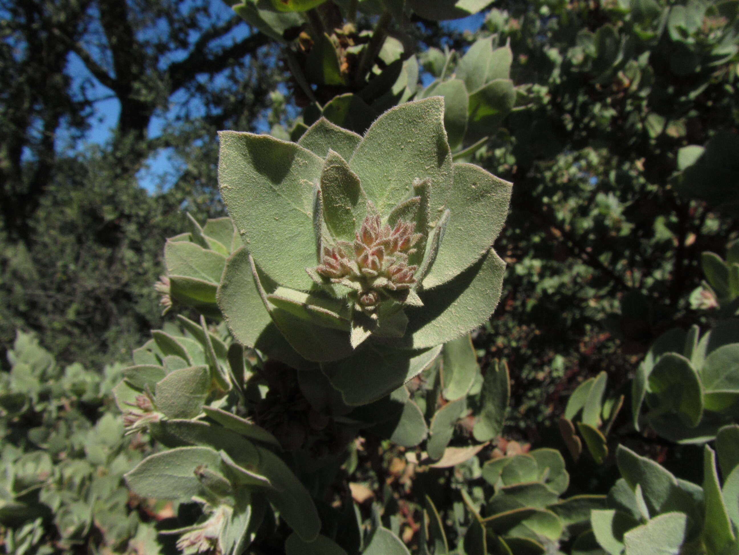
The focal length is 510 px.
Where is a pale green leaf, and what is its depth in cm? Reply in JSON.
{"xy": [271, 202], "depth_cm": 13.8}
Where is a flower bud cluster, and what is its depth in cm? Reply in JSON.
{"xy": [373, 261], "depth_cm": 12.7}
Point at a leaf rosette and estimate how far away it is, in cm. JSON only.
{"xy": [359, 247], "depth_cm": 13.1}
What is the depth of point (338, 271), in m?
0.131
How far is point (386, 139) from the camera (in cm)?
14.2
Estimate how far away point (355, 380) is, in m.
0.145
